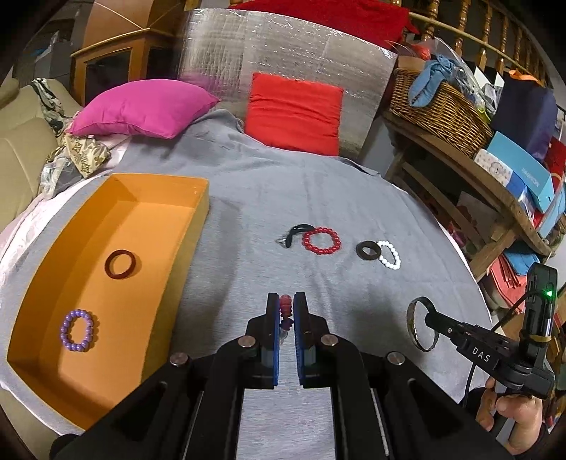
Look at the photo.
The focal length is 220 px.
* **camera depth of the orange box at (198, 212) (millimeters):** 284
